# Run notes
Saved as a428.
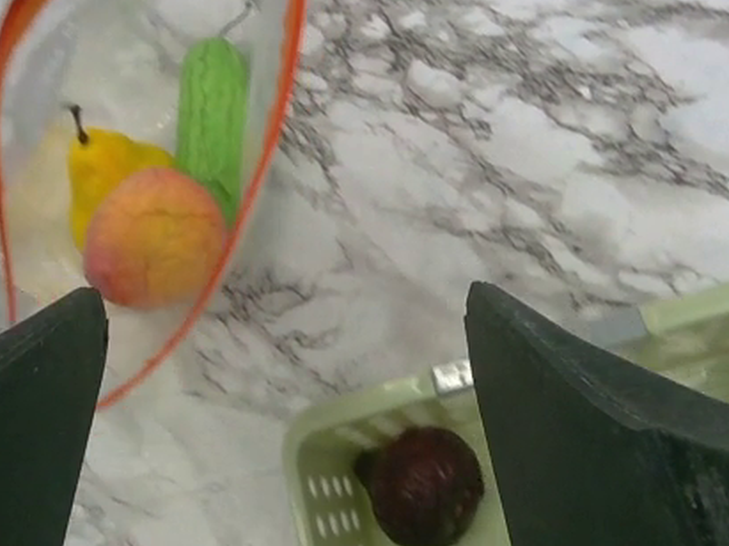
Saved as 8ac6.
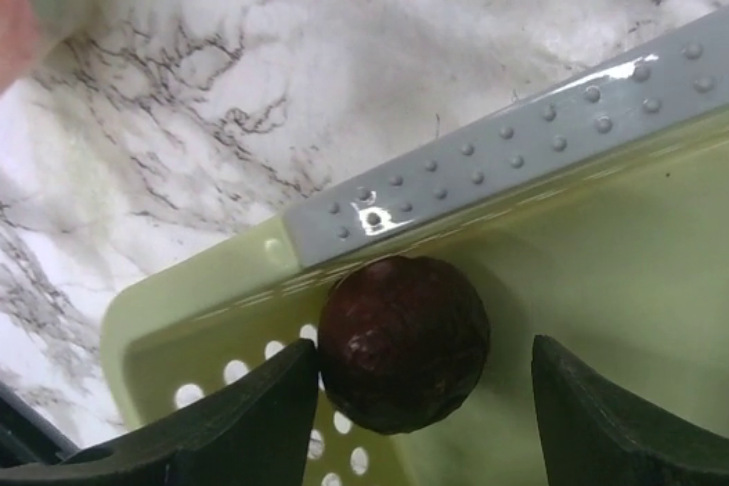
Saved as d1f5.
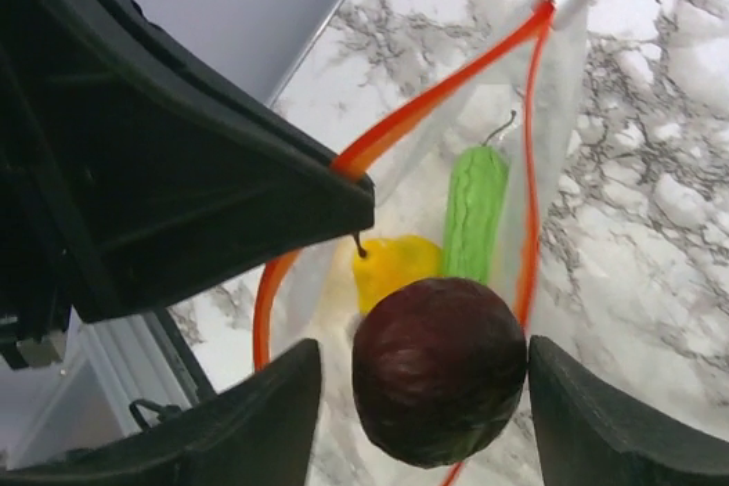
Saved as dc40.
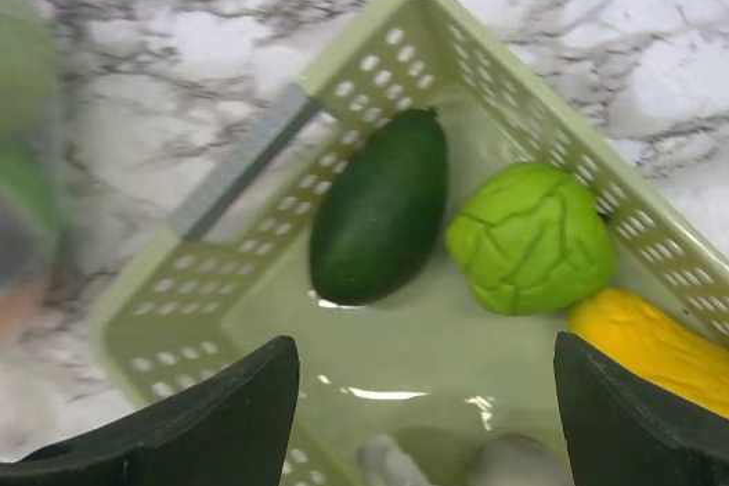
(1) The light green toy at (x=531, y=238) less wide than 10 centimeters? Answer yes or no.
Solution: yes
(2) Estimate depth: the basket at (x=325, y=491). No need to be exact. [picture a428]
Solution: The camera is separated from the basket at (x=325, y=491) by 28 centimeters.
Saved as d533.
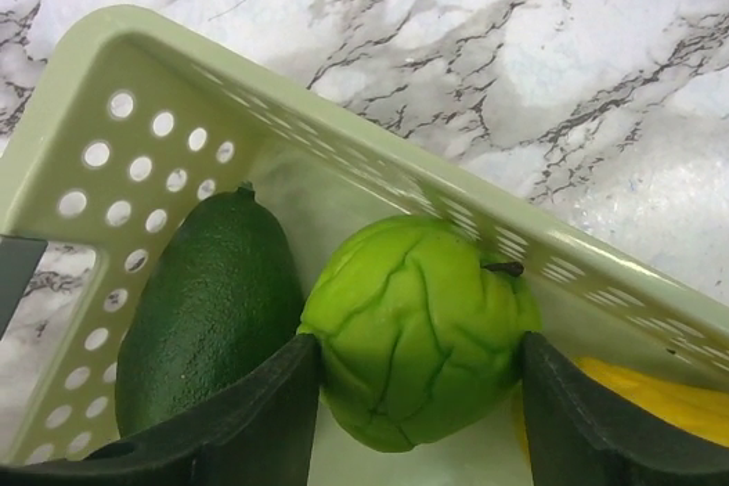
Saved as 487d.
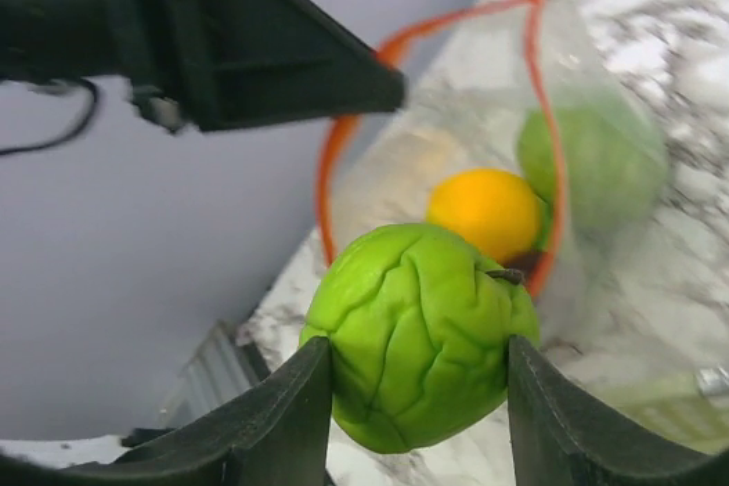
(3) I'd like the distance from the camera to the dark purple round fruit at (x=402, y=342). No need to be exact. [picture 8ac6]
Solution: The dark purple round fruit at (x=402, y=342) is at a depth of 12 centimeters.
